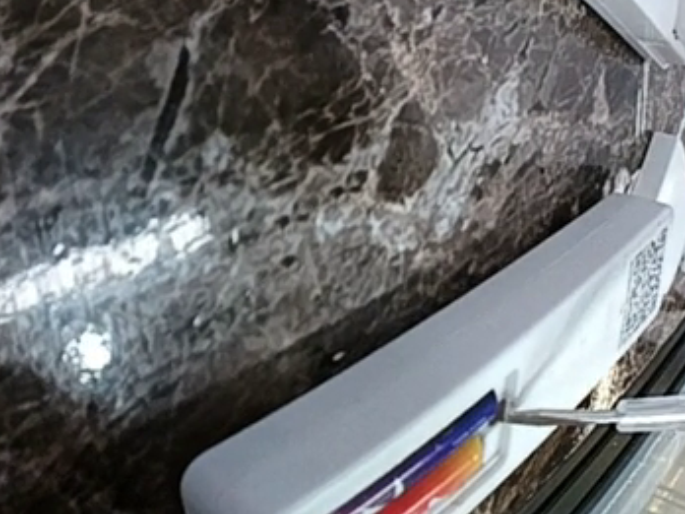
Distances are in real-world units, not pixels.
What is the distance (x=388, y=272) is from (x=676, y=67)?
16.6 cm

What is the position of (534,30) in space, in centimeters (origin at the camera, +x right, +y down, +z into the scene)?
(4.3, -4.8, 13.8)

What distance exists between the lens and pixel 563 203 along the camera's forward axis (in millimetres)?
167

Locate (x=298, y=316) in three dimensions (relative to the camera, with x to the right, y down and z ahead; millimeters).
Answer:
(-7, 9, 106)

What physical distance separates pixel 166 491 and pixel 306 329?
3.4 centimetres

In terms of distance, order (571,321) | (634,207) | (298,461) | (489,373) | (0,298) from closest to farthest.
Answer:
(0,298), (298,461), (489,373), (571,321), (634,207)

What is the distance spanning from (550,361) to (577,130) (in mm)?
65

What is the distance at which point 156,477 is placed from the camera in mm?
93

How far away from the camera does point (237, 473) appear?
90 mm

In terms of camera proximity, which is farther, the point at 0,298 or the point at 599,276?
the point at 599,276

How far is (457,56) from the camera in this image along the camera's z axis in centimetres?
11.9

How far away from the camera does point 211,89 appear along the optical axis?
0.083 metres

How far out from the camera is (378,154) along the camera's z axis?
110 millimetres

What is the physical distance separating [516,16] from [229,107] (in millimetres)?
75

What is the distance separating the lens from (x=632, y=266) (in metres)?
0.154

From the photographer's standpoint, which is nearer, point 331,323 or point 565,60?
point 331,323

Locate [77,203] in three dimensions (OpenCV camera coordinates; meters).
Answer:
(-0.030, -0.006, 0.074)

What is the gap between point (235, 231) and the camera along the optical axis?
92 mm

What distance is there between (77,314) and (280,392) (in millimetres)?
40

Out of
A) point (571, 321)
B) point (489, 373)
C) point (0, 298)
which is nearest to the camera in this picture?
point (0, 298)

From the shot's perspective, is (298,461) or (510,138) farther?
(510,138)

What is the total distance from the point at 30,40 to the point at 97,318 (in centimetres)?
3.5

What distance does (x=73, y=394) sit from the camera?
0.080 metres
